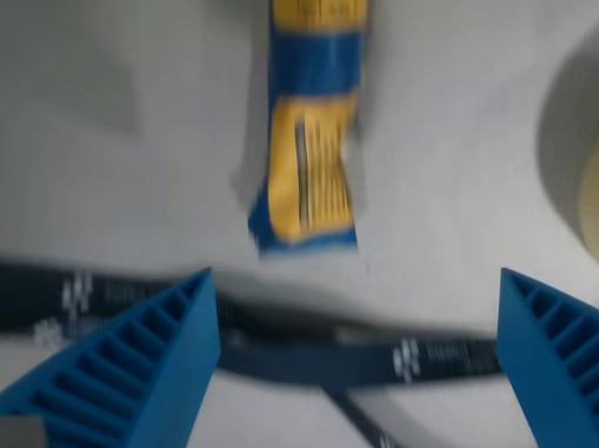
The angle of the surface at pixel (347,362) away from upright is 73 deg.
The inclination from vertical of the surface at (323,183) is 70 deg.
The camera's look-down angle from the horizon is 72 deg.
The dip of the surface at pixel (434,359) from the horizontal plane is 33 deg.
